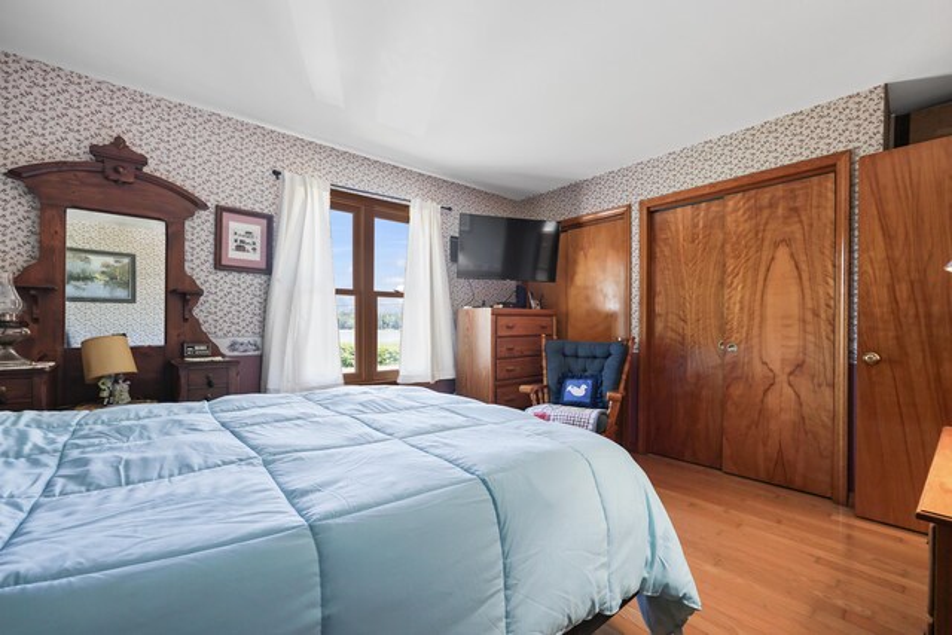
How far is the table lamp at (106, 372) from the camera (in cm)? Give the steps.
Endpoints: (110, 334), (109, 405)
True size ≈ 36.4 cm
Apparent size = √((110 − 109)² + (405 − 334)²) = 71 px
Focal length ≈ 440 px
Distance from the camera = focal length × true size / apparent size = 440 × 36.4 / 71 = 225.6 cm
